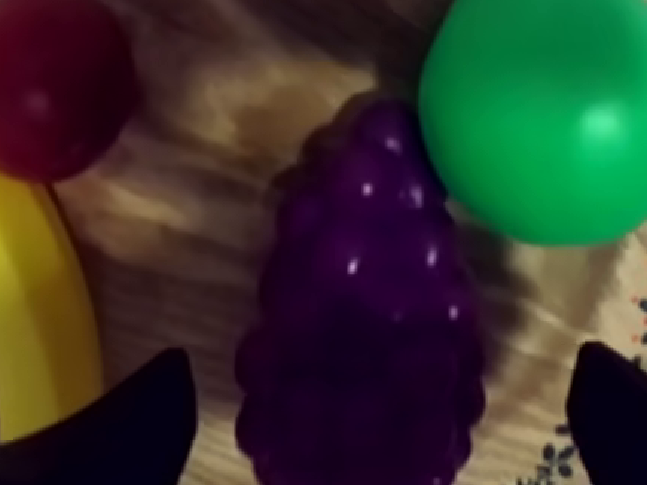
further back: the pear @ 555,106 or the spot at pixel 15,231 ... the spot at pixel 15,231
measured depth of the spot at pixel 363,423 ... 12 cm
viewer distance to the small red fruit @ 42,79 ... 11 cm
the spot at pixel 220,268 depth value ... 18 cm
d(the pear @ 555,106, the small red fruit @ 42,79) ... 11 cm
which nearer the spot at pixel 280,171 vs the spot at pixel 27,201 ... the spot at pixel 27,201
